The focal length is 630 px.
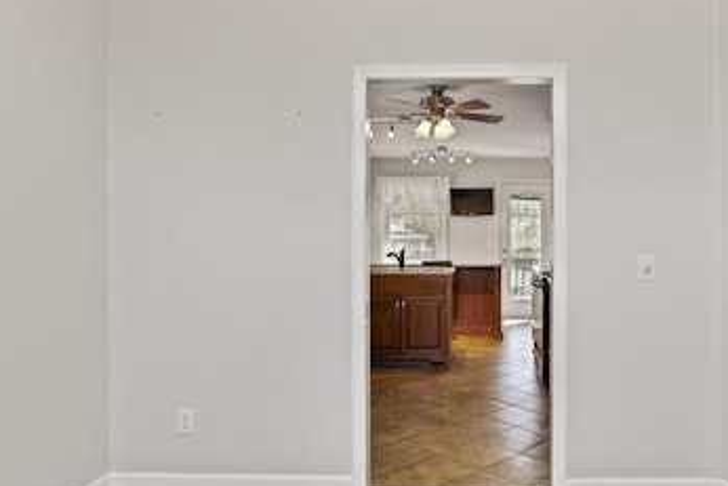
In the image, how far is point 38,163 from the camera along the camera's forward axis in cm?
293

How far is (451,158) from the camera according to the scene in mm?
8991

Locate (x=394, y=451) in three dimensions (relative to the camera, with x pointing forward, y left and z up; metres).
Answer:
(3.72, -0.20, -1.22)

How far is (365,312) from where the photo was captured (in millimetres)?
3119

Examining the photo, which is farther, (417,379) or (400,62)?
(417,379)

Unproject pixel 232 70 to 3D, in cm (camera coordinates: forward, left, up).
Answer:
(321, 61, 84)

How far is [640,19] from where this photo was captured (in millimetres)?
2779

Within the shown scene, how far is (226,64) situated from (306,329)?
4.40 ft

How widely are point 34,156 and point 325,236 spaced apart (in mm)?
1218

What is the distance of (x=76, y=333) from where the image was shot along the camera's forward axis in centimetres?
315

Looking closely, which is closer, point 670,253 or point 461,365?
point 670,253

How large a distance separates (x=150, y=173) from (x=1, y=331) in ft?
3.10

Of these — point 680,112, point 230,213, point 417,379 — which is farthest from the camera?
point 417,379

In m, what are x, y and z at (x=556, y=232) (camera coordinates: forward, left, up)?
(2.90, -0.93, 0.05)

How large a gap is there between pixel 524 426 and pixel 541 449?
0.48 metres

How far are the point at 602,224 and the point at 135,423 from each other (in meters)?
2.47

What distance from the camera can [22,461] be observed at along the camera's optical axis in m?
2.85

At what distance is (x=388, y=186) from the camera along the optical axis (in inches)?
390

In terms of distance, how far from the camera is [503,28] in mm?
2934

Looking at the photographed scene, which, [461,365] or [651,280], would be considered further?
[461,365]

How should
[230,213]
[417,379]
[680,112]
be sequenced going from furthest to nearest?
[417,379], [230,213], [680,112]

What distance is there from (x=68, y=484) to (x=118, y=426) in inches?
13.3

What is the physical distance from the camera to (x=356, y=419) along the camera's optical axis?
312 cm
